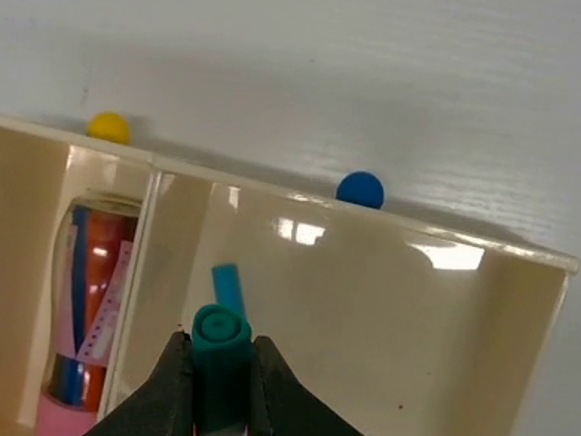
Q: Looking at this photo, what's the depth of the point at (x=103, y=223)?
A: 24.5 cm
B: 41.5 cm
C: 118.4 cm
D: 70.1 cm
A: A
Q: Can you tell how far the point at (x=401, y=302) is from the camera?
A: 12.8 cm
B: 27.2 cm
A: B
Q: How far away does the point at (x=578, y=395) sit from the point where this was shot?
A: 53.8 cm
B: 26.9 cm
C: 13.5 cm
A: B
